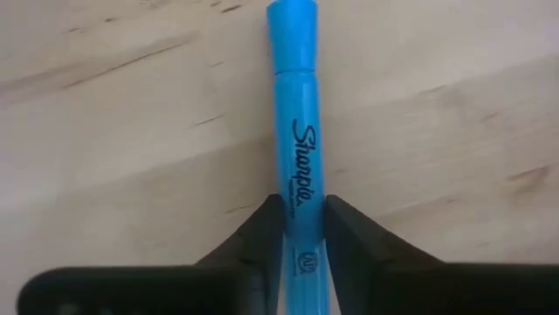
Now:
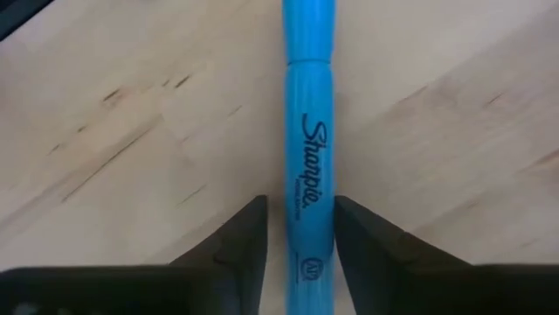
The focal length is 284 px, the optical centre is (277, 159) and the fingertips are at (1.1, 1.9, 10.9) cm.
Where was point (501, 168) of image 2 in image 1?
[483, 175]
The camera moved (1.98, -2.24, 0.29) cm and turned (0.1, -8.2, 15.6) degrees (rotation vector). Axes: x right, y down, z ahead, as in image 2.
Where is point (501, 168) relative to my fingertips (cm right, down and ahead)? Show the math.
Match in image 1: (483, 175)
Lens distortion: small
Corrected for the turn = (483, 175) rotated by (-0.1, 8.2, -15.6) degrees = (548, 108)
Disparity in y = 108 - 168 = -60 px
Pixels from centre = 108 - 159 = -51 px
Depth = (focal length * move down - pixels from centre * move ahead) / disparity = (284 * (-2.24) - (-51) * 0.29) / (-60) = (-636.16 - (-14.79)) / (-60) = -621.37 / (-60) = 10.4 cm
Right of the camera ≈ 8.4 cm
Down from the camera ≈ 0.3 cm
From the fingertips = (right, down, depth) - fingertips = (8.4, 0.3, 10.4) - (1.1, 1.9, 10.9) = (7.3, -1.6, -0.5) cm
Between the fingers? no
